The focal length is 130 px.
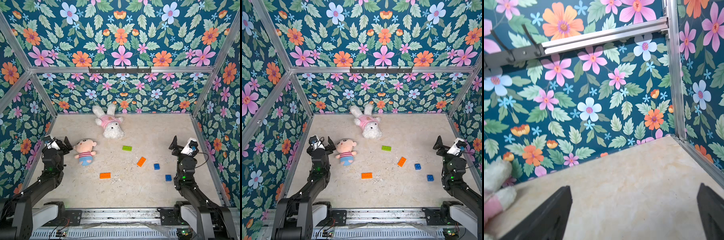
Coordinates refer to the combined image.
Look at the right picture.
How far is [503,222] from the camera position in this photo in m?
0.432

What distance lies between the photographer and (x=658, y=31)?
1.434 feet

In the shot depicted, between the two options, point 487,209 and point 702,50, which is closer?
point 702,50

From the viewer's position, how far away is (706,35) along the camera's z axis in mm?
307

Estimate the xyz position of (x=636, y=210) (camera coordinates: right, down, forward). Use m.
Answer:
(0.079, 0.197, 0.308)

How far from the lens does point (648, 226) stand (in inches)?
10.60

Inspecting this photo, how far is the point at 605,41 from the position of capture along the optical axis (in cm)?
43.4

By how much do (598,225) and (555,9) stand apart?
0.563 metres

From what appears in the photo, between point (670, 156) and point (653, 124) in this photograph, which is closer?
point (670, 156)

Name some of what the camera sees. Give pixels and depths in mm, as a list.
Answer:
- hook rail [485,60]: 465 mm

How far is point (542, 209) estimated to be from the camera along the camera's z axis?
0.265 ft

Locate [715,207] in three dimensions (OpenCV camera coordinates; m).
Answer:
(0.064, 0.047, 0.068)

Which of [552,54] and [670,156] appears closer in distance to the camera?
[670,156]

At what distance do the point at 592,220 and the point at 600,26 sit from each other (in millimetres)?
516

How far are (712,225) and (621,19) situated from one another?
1.687ft

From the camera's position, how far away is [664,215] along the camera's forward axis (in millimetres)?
273

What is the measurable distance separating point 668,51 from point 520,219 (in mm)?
661

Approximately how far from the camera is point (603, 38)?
0.432 meters
